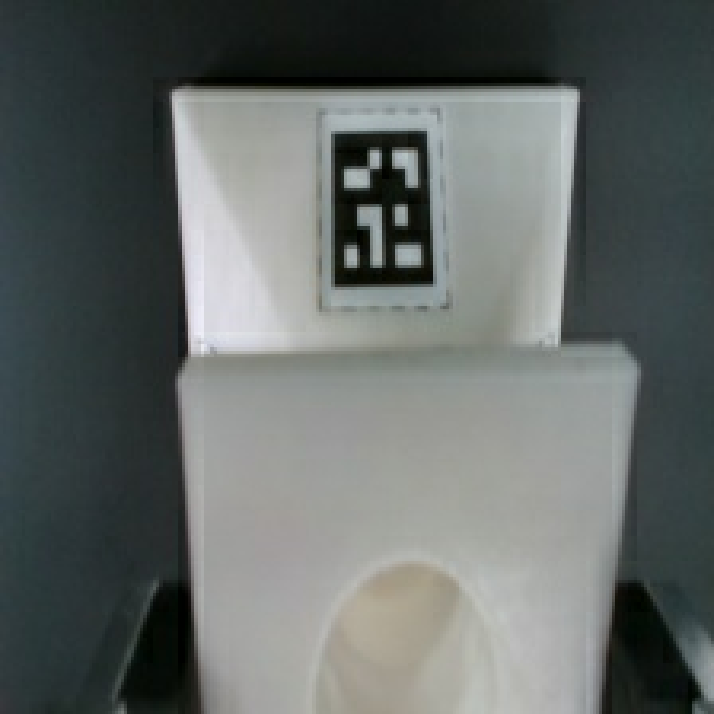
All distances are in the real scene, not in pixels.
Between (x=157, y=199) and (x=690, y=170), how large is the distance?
0.13m

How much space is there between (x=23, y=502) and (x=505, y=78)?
0.443 ft

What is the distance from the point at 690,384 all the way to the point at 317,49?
4.30 inches

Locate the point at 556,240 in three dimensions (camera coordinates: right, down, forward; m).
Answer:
(0.039, -0.013, 0.102)

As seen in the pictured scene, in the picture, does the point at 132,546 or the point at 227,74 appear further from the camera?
the point at 132,546

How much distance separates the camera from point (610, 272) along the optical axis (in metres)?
0.13

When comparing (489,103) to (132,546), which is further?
(132,546)

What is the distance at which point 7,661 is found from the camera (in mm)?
140

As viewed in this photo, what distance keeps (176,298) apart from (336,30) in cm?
5.3

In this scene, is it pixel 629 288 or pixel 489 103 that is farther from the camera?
pixel 629 288

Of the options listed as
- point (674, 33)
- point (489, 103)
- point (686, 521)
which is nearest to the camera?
point (489, 103)

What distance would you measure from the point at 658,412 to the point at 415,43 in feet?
0.28

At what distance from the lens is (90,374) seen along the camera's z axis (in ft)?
0.41

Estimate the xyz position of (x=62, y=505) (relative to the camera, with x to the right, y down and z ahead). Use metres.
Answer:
(-0.079, 0.023, 0.132)

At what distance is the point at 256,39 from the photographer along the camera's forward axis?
0.11m

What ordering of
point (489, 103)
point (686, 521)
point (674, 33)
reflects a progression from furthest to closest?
point (686, 521)
point (674, 33)
point (489, 103)

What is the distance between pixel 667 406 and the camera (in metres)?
0.14

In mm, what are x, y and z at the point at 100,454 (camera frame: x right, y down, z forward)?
(-67, 15, 130)

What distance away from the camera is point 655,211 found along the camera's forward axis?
0.414 feet

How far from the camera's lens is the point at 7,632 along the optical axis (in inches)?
5.44

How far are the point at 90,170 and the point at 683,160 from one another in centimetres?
14.3

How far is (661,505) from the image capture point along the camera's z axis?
14.2 centimetres

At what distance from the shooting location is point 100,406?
12.8 cm
